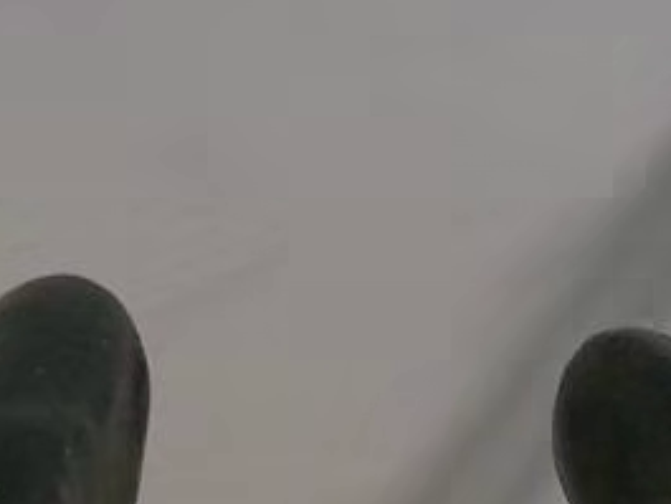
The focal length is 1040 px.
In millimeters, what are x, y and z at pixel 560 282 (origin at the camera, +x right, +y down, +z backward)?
(64, 9, -298)

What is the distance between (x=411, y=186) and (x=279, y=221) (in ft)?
0.112

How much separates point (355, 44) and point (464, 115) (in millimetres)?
37

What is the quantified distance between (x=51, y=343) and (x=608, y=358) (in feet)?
0.169

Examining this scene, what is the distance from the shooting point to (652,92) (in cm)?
26.2

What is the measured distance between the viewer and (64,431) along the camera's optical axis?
7.0 cm

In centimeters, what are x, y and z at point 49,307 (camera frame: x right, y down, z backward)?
(-2.6, 0.5, -9.1)

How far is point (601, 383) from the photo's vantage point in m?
0.098

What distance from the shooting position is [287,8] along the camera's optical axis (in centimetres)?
21.7

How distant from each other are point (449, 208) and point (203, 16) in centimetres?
8.7

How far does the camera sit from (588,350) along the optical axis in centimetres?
10.3

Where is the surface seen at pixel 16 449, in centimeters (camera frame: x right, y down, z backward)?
(-2.1, 1.3, -6.7)

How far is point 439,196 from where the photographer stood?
0.263m

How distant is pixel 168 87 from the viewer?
221 millimetres

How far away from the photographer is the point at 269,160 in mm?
241

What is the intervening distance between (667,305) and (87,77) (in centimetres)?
19.3

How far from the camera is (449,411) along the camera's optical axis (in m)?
0.322

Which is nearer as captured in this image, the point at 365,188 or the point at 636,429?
the point at 636,429
